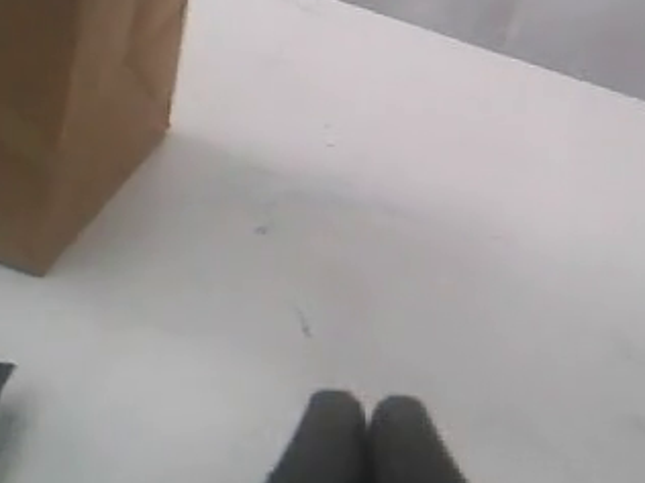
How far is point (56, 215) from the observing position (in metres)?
0.408

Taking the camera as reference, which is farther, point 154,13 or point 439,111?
point 439,111

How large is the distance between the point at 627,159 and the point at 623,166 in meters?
0.011

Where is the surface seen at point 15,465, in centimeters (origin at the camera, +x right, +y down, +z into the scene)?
(-10.0, 7.3, 33.8)

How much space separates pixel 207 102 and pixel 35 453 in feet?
0.886

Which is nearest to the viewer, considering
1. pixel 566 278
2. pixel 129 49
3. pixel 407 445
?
pixel 407 445

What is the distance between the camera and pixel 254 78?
0.606 m

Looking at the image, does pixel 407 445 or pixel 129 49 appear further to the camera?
pixel 129 49

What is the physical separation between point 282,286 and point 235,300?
0.024 meters

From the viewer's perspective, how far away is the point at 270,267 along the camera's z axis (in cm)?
45.1

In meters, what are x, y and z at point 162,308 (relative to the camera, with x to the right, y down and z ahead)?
(-0.065, 0.027, 0.415)

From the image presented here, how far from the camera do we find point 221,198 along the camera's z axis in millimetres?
490

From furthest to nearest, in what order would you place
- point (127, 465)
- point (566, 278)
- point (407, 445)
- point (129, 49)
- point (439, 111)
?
point (439, 111) → point (566, 278) → point (129, 49) → point (127, 465) → point (407, 445)

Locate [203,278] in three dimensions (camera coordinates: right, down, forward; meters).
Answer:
(-0.051, 0.016, 0.437)

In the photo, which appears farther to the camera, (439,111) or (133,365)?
(439,111)

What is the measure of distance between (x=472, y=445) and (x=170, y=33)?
23.3cm

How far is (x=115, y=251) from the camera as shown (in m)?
0.441

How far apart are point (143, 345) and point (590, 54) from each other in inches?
19.10

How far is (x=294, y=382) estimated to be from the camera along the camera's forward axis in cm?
39.4

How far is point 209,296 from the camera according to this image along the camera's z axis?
427 millimetres

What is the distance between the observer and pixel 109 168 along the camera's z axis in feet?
1.480

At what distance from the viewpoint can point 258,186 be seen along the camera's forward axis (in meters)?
0.504

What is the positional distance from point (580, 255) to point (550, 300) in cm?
4.8
